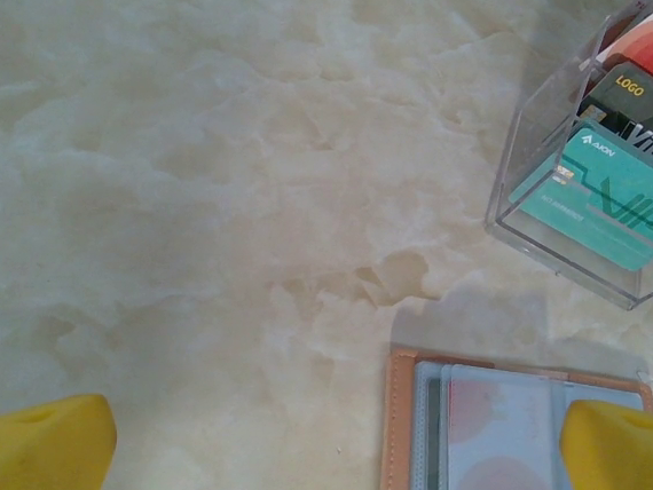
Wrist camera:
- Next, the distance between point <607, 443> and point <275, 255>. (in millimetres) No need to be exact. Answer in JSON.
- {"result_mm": 153}
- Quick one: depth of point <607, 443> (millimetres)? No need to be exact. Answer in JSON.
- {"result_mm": 78}
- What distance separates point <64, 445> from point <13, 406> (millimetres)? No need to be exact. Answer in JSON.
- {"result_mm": 110}
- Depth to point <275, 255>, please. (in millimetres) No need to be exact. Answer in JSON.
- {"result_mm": 209}
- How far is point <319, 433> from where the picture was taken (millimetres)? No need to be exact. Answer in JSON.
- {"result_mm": 189}
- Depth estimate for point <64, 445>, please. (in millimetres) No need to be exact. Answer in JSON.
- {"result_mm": 78}
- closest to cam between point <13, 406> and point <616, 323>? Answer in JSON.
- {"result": "point <13, 406>"}
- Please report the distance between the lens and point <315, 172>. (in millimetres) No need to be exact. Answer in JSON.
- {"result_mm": 229}
